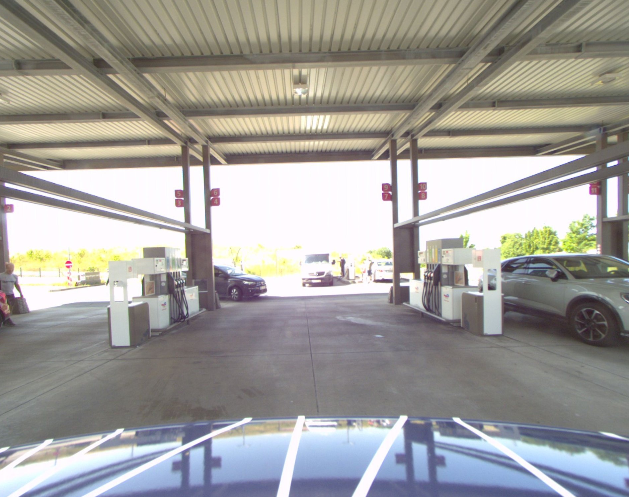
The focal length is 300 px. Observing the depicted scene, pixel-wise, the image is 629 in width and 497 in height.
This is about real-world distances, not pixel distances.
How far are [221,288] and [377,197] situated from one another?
24.1 ft

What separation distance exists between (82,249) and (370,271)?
5348 centimetres

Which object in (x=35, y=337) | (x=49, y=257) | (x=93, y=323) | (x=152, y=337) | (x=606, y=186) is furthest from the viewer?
(x=49, y=257)

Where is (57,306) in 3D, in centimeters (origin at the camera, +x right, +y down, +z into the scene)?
(-1170, 262, 1304)

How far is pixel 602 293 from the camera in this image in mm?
5016

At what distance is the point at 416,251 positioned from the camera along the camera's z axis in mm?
10263

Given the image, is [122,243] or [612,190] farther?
[122,243]

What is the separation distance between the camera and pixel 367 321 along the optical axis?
827cm

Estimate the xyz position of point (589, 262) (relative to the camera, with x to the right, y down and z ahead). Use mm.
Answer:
(5372, 294, 6181)

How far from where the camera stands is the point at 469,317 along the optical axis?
5.98 metres

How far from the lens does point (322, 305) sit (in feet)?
37.5

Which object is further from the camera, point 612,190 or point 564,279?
point 564,279

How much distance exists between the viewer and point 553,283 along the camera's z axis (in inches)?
227

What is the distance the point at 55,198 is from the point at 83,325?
6602mm

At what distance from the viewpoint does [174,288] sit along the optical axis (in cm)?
721

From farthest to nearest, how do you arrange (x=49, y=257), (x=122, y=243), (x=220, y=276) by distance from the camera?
(x=122, y=243) → (x=49, y=257) → (x=220, y=276)

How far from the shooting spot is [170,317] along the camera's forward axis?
7.07 metres

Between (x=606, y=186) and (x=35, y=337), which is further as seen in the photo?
(x=35, y=337)

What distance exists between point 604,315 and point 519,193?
8.19ft

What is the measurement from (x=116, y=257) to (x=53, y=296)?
3433 centimetres

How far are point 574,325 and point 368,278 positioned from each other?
14.4m

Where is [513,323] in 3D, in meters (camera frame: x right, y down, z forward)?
(4.89, 1.88, 7.60)

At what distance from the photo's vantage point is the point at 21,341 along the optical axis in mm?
6848
